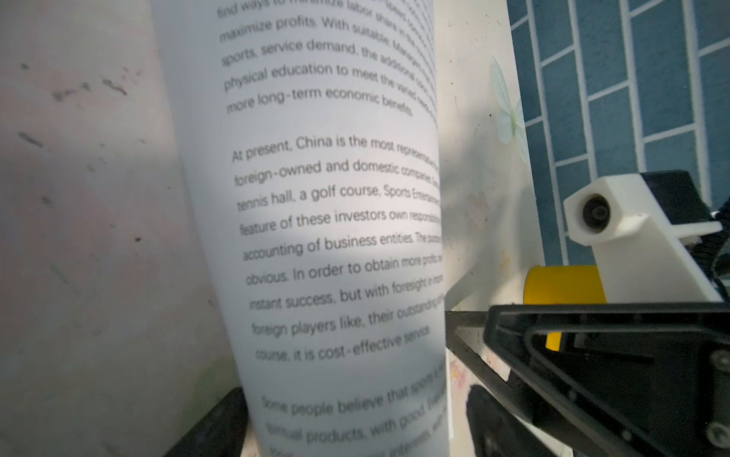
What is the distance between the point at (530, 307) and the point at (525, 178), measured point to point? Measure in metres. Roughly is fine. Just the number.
0.26
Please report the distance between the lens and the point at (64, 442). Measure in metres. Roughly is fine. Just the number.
0.07
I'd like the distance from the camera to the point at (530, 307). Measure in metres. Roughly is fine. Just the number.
0.10
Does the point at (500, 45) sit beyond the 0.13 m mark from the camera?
yes
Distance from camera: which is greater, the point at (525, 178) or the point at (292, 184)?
point at (525, 178)
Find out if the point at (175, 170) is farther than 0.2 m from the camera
no
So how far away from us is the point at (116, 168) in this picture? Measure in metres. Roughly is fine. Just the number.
0.08
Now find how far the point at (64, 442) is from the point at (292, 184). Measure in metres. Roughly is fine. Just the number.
0.09
